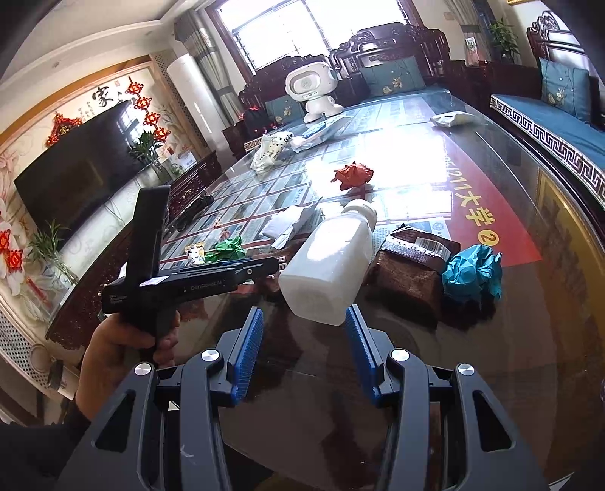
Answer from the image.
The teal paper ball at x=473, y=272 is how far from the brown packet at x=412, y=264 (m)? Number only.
0.051
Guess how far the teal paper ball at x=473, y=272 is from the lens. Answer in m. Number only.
0.124
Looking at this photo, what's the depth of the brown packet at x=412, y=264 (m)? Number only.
0.167
